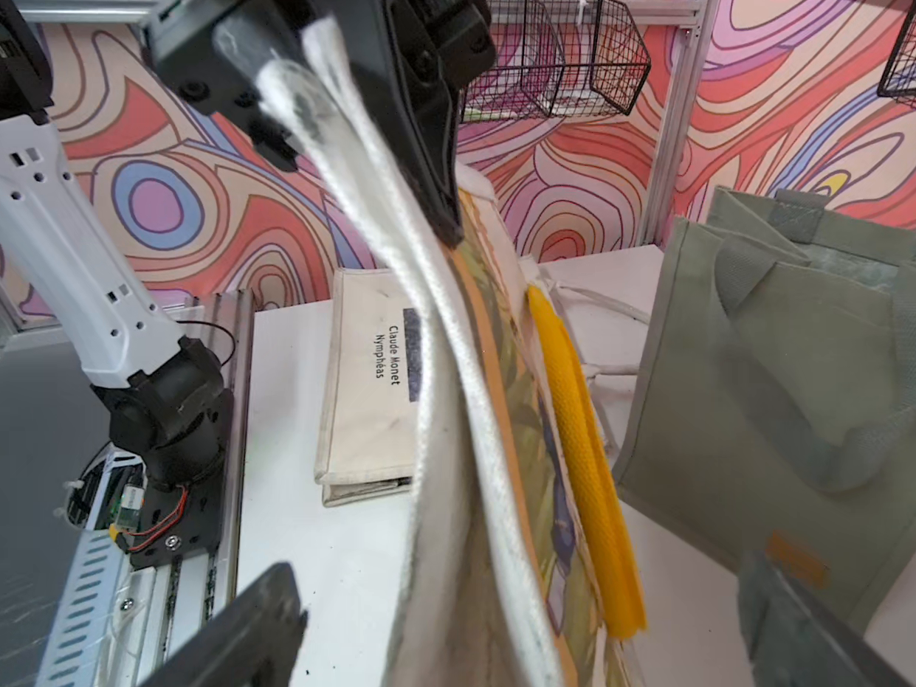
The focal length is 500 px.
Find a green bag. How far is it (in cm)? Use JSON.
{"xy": [845, 357], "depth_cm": 36.7}
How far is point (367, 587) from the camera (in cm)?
44.7
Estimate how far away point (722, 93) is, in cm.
80.6
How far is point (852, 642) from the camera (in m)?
0.071
